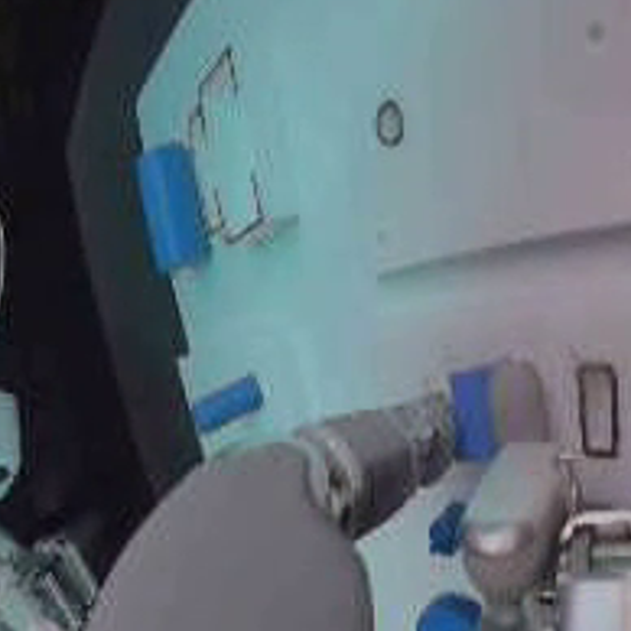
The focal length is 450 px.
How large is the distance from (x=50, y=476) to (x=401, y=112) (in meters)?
0.77

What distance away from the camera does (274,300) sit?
0.24 meters

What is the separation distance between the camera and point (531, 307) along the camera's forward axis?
122 mm

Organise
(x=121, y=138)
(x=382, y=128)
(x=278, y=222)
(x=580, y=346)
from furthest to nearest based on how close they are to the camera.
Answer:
1. (x=121, y=138)
2. (x=278, y=222)
3. (x=382, y=128)
4. (x=580, y=346)

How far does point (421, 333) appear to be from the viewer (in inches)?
6.36

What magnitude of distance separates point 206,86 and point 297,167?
0.07 meters

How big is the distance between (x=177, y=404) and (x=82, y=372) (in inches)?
13.99

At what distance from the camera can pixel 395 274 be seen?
17.0cm

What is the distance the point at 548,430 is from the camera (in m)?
0.12

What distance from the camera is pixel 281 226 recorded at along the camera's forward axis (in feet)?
0.70

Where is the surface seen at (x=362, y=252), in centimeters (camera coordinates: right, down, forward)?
(1.9, -2.1, 18.0)

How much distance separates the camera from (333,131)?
0.18m

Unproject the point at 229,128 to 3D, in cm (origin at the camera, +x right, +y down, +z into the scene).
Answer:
(-4.2, -7.2, 21.2)

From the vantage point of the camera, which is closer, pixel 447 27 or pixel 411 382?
pixel 447 27

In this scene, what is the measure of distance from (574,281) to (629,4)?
0.06 meters

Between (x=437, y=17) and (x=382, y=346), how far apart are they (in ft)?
0.33

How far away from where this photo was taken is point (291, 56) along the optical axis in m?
0.19

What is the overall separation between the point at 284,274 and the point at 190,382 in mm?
153

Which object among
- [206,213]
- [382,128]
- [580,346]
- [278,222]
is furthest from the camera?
[206,213]

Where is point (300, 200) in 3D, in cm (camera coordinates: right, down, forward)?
(-0.7, -4.3, 20.7)

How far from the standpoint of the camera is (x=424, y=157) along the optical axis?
0.14 metres

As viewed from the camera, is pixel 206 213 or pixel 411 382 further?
pixel 206 213

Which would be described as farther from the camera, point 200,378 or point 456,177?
point 200,378
